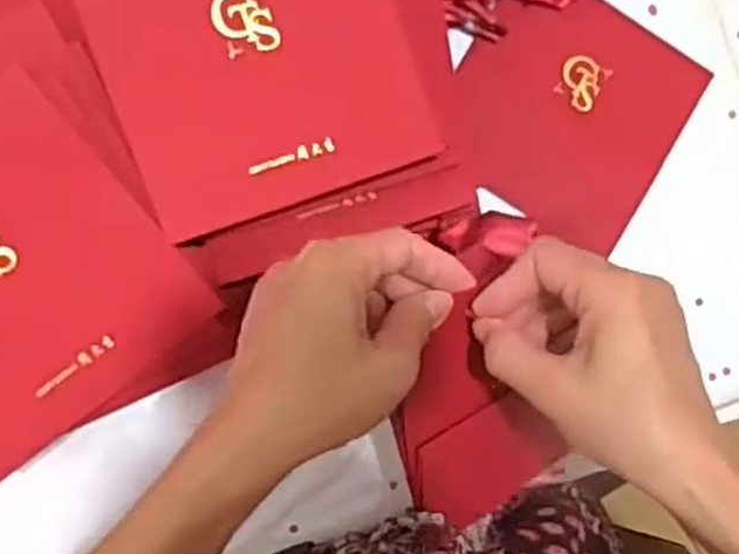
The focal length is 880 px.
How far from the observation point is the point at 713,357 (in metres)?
0.535

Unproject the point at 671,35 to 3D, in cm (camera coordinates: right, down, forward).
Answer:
(19.3, -15.2, 55.4)

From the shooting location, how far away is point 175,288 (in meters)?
0.433

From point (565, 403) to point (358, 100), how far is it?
0.183 m

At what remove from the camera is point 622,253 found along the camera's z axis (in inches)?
20.98

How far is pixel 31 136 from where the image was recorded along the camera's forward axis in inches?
16.45

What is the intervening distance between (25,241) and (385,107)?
7.00 inches

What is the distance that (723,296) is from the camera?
21.30 inches

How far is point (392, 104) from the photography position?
443mm

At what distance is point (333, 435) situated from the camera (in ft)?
1.111

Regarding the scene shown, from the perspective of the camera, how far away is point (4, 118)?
415 millimetres

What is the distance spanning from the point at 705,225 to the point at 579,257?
222mm

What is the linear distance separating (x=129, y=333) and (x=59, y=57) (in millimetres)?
127

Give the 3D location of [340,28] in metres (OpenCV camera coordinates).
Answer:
(-0.011, -0.119, 0.442)

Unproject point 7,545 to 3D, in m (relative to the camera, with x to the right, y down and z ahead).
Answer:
(-0.205, 0.156, 0.525)

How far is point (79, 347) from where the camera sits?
0.429m
